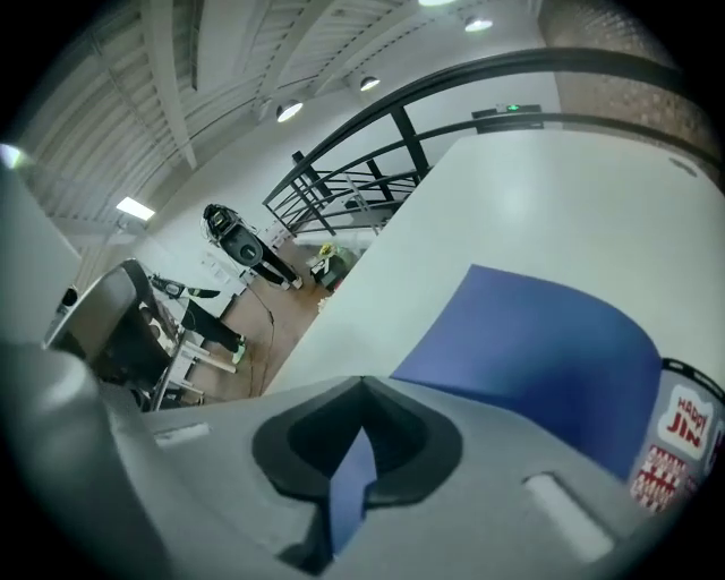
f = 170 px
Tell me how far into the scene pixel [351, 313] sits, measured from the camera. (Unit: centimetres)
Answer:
Somewhere near 15.7 cm.
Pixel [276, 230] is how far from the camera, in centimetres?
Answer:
Maybe 373.6 cm.
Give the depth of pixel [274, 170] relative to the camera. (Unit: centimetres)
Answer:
Depth: 335.8 cm.
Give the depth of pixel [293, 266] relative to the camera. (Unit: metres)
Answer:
Maybe 2.767 m.
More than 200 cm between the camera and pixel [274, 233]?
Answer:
Yes.
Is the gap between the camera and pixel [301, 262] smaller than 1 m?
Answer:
No.
